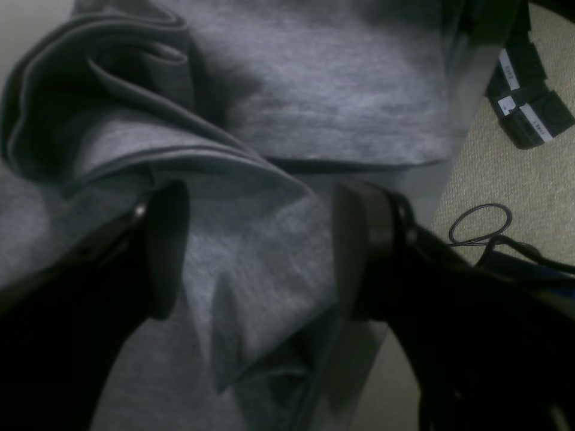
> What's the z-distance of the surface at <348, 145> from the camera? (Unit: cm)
Depth: 14.2 centimeters.
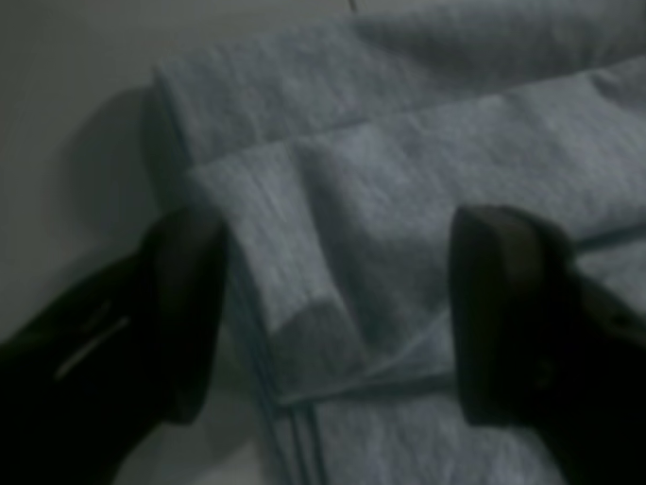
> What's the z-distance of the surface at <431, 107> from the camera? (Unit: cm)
Depth: 15.7 centimeters.
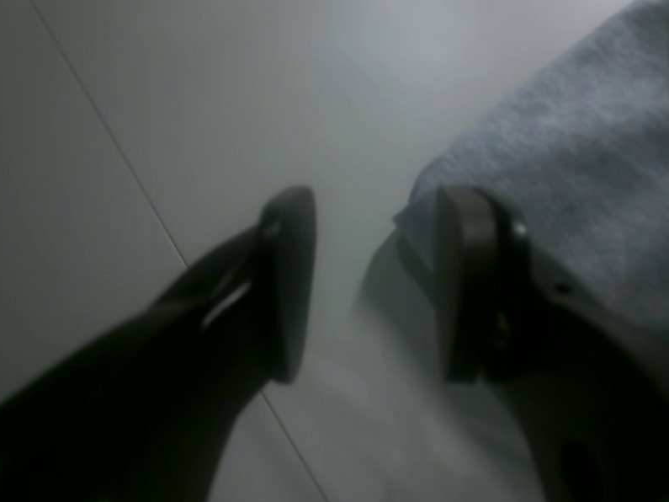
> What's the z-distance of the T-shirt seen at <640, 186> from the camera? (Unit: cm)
Depth: 16.5 centimeters.
